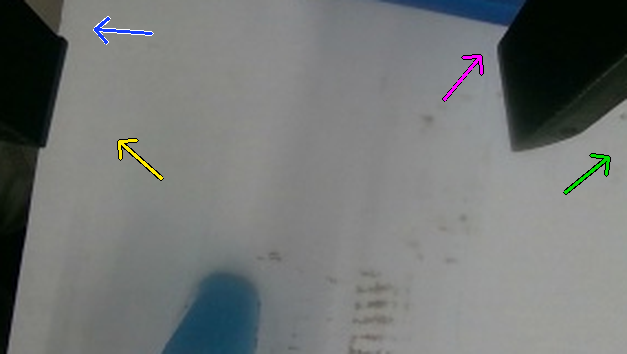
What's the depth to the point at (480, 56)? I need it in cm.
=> Approximately 34.0 centimeters
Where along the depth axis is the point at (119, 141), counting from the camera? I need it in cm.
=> Approximately 32.2 centimeters
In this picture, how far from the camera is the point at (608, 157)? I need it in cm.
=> Approximately 35.4 centimeters
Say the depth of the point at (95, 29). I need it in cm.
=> Approximately 31.7 centimeters
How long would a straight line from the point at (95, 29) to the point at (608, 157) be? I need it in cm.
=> Approximately 38.1 centimeters
